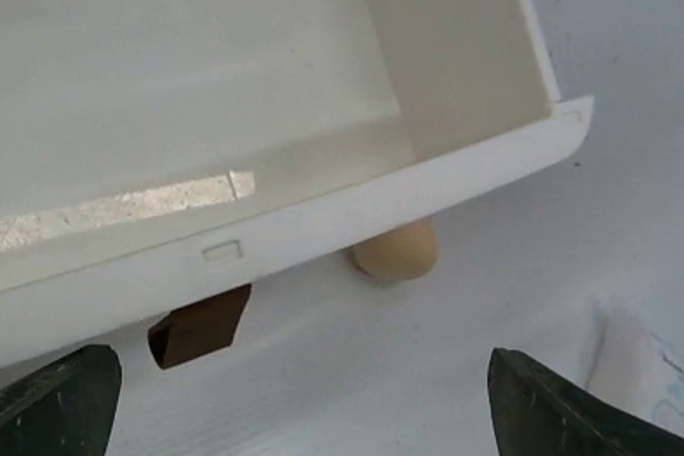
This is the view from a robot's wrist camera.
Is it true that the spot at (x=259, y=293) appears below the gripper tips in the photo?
no
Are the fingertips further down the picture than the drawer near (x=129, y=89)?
yes
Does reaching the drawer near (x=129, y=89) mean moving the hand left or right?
left
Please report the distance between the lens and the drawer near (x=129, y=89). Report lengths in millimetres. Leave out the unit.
217
